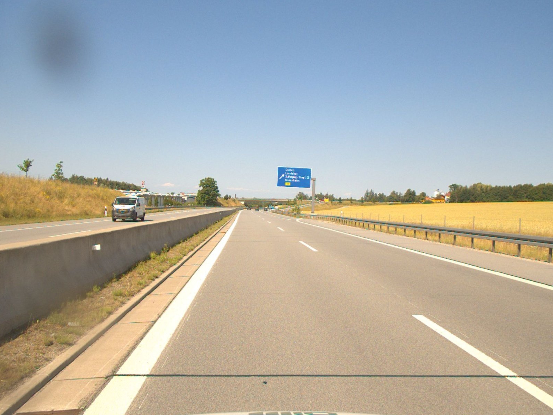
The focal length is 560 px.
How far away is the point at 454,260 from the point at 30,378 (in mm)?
14152

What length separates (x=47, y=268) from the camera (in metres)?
7.78

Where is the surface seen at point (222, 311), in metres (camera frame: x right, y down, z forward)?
(-0.79, 1.46, 8.22)

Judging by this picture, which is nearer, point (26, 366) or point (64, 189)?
point (26, 366)

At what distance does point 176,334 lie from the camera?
6702mm

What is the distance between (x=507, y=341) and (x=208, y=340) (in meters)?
3.49

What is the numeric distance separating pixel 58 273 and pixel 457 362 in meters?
5.68

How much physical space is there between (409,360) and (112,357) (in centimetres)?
306

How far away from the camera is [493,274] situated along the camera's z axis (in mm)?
13490

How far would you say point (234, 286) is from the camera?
10803 millimetres

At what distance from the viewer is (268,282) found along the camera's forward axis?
37.9ft

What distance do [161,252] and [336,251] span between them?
624cm

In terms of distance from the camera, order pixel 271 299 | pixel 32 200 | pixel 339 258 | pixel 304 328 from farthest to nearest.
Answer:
pixel 32 200 → pixel 339 258 → pixel 271 299 → pixel 304 328

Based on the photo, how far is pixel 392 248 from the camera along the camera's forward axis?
850 inches

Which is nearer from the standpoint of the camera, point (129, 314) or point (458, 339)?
point (458, 339)

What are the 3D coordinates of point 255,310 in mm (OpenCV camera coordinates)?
(-318, 1464, 8356)

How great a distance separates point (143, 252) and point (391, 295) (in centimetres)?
699

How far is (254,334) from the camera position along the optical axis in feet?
22.3

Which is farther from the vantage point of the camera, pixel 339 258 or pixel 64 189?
pixel 64 189

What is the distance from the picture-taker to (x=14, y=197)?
155 ft

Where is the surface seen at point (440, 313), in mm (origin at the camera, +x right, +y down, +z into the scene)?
(2435, 1494, 8343)

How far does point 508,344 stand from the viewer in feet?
21.3

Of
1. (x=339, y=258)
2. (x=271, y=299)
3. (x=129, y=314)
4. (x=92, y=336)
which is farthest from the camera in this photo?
(x=339, y=258)
